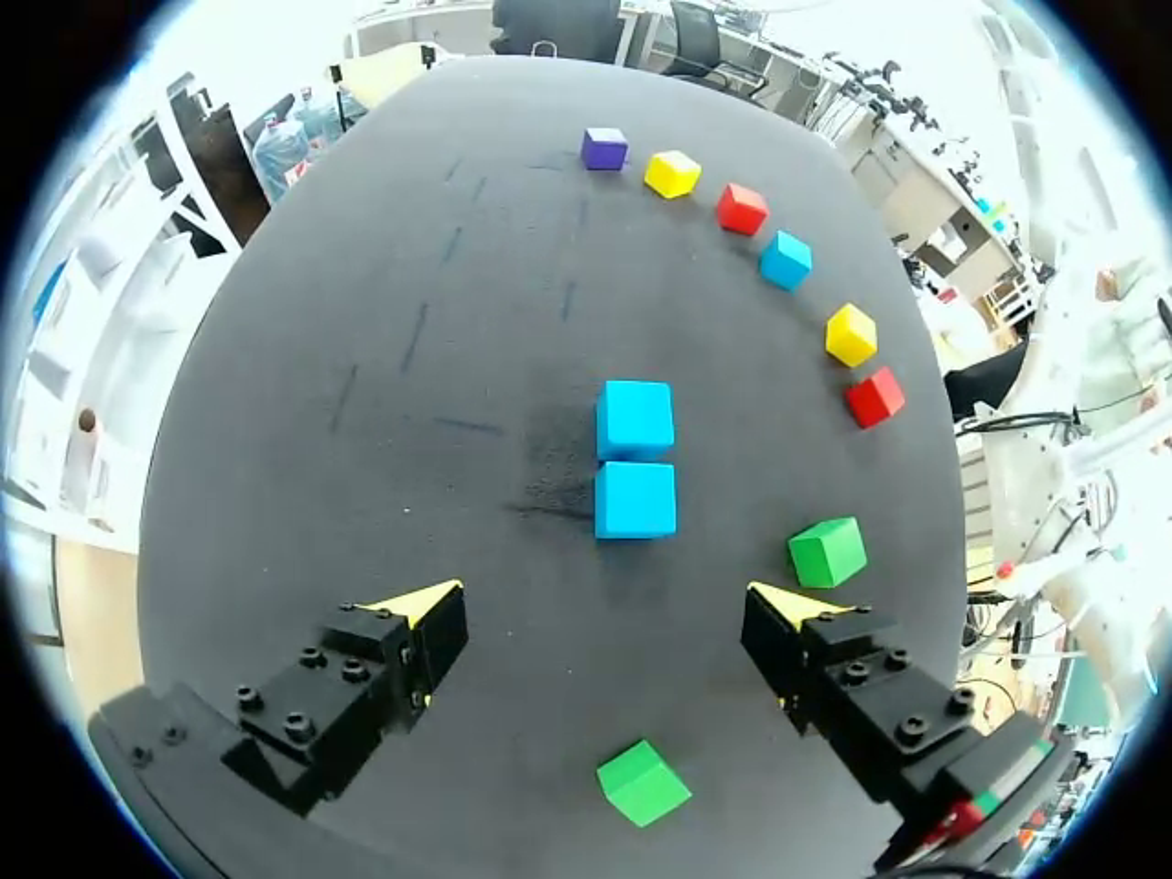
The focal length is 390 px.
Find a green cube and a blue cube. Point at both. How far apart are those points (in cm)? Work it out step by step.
Green cube: pixel (828, 550), depth ≈ 16.9 cm
Blue cube: pixel (632, 493), depth ≈ 16.1 cm
Gap in the image plane ≈ 10.8 cm
Depth gap = 16.9 − 16.1 = 0.8 cm
Straight-line distance = √(gap in the image plane² + depth gap²) = √(10.8² + 0.8²) = 10.8 cm
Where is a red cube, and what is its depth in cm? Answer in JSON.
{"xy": [742, 209], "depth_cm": 24.6}
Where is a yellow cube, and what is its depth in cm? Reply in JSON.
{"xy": [672, 174], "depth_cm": 24.5}
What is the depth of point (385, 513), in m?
0.165
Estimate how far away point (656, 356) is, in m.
0.217
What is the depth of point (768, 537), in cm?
19.6
